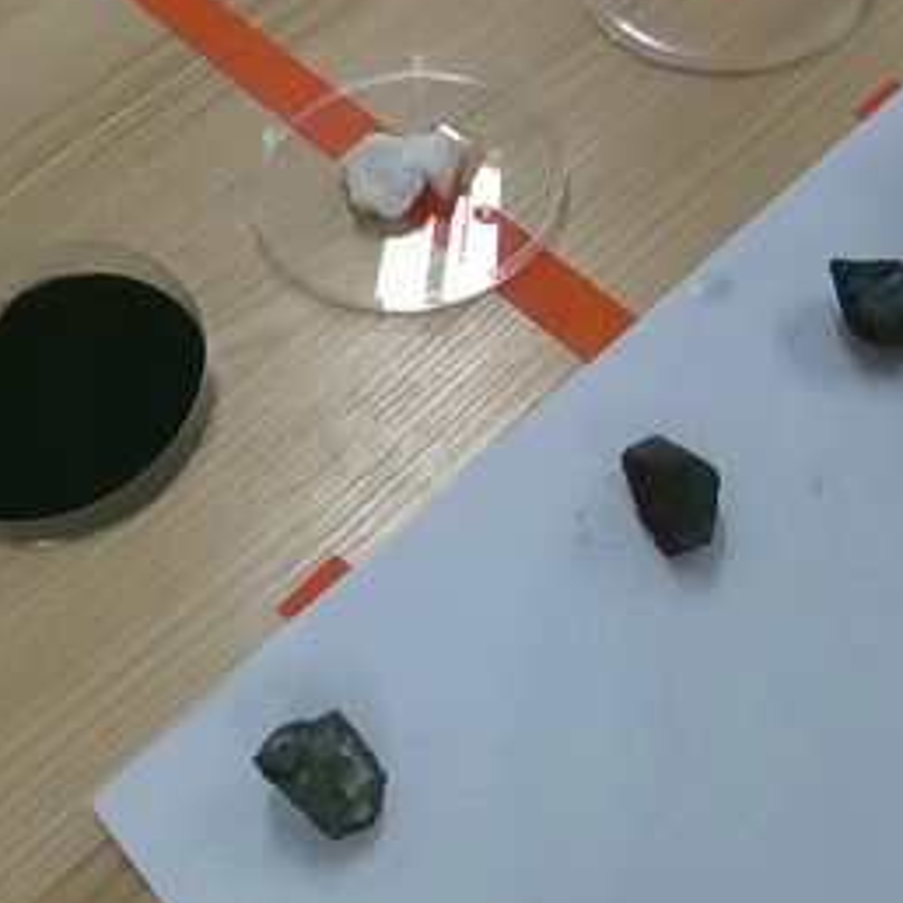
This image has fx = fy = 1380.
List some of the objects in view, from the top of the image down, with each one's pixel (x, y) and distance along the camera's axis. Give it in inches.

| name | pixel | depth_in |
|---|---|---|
| white stone | [386, 173] | 15.3 |
| clear petri dish | [516, 201] | 15.5 |
| black rock | [677, 495] | 12.4 |
| black rock | [320, 764] | 11.3 |

